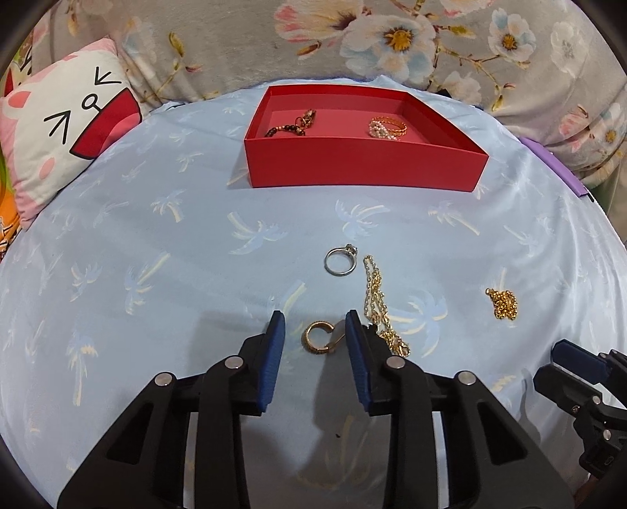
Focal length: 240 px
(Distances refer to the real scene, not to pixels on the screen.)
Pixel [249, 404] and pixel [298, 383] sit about 0.049 m from each other.
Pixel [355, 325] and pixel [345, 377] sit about 0.030 m from each other.
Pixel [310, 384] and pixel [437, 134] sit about 0.334 m from each other.
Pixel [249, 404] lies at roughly 0.062 m from the camera.
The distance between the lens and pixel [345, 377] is 0.109 m.
